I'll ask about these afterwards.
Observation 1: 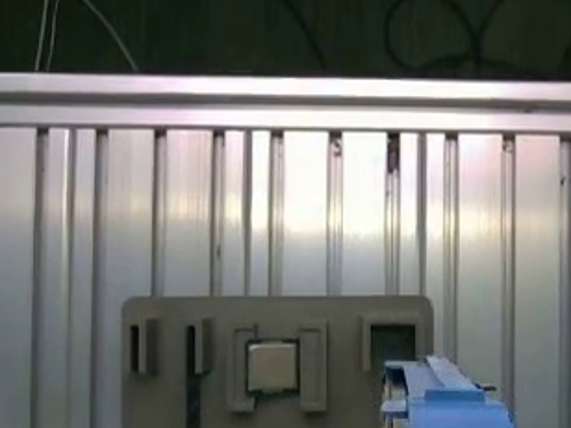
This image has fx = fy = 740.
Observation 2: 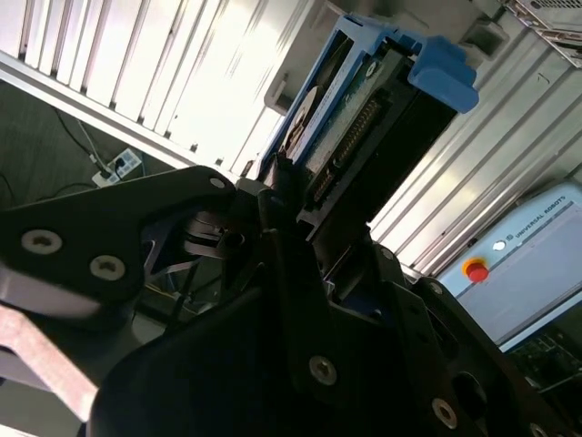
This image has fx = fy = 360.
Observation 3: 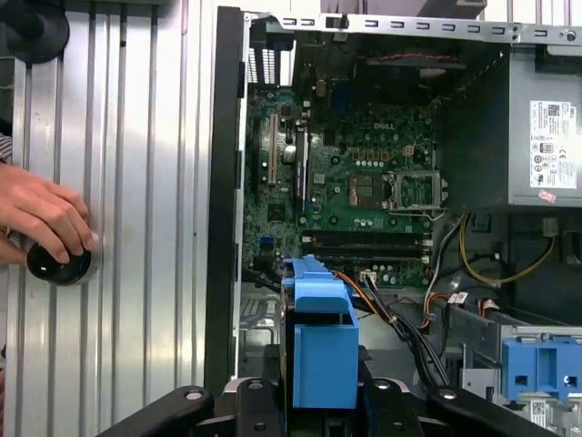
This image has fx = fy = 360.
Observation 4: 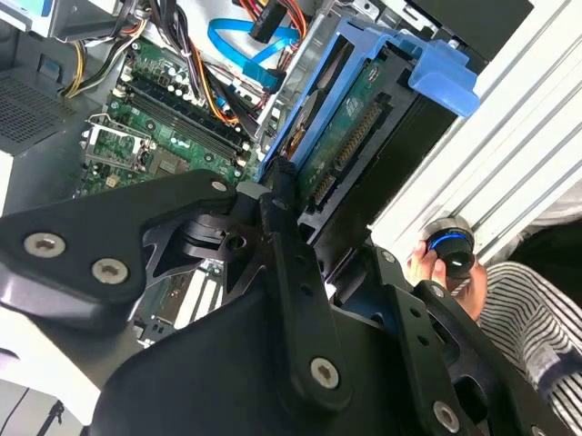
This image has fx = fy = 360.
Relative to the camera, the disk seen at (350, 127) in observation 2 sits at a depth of 11.7 cm.
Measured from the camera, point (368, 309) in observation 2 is 11.0 cm away.
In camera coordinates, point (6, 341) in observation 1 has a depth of 52.5 cm.
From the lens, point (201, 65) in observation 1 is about 144.5 cm away.
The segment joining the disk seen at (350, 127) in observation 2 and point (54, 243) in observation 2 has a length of 8.8 cm.
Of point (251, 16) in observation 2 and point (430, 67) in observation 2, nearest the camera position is point (430, 67) in observation 2.
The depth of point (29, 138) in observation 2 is 143.0 cm.
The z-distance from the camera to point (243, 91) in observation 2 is 47.2 cm.
